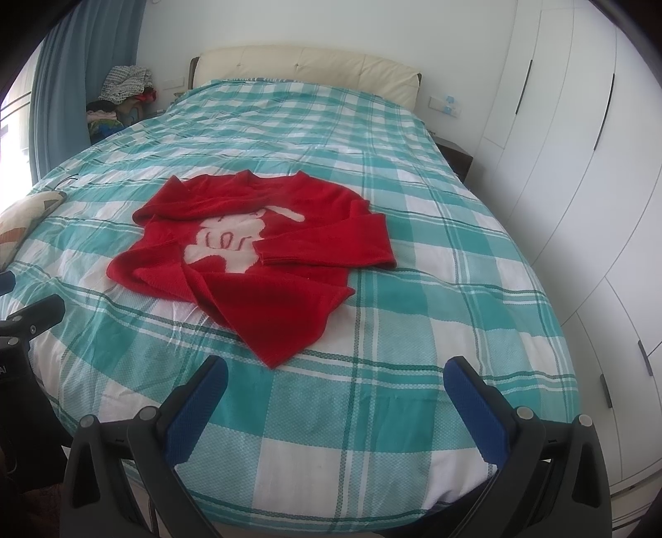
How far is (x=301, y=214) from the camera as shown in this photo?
0.438 meters

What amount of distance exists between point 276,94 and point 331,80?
394 millimetres

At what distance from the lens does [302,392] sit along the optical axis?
0.233m

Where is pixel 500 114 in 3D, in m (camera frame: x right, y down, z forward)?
(1.251, -1.290, 1.282)

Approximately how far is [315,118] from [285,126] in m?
0.225

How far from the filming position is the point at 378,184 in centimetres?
58.1

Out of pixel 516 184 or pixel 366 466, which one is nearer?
pixel 366 466

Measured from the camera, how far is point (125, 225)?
0.359 m

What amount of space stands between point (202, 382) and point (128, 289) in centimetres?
29.9

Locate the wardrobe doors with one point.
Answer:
(579, 166)

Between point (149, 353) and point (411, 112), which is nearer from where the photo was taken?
point (149, 353)

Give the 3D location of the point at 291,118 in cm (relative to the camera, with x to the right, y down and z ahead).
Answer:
(-21.7, -85.5, 108.9)

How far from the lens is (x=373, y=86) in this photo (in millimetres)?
1299

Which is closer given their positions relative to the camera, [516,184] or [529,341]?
[529,341]

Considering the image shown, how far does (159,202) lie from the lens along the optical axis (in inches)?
15.10

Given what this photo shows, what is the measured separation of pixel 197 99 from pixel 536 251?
7.353 ft

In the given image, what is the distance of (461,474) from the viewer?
0.188m

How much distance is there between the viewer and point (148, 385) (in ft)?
0.627
